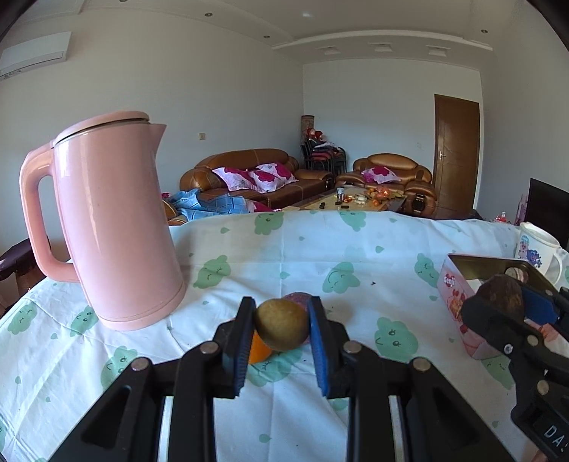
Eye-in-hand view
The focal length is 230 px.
Range to the surface at x=403, y=303? Roughly is fine. 25 cm
Range to the surface at x=173, y=299? Roughly is fine. 24 cm
Range to the surface at x=197, y=151? Roughly is fine. 259 cm
Range to the surface at x=228, y=175? Roughly is fine. 236 cm
Range to the surface at x=301, y=264? Roughly is fine. 32 cm
Range to the surface at x=388, y=94? Roughly is fine. 342 cm
